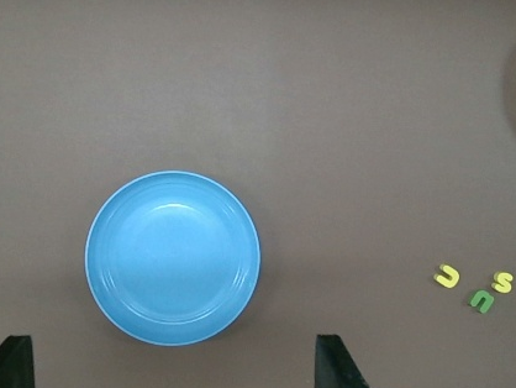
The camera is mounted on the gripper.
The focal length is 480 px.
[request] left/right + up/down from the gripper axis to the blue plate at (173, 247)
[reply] 1.1 inches left and 2.8 inches down.
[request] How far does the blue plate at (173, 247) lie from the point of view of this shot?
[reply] Roughly 21.9 inches.
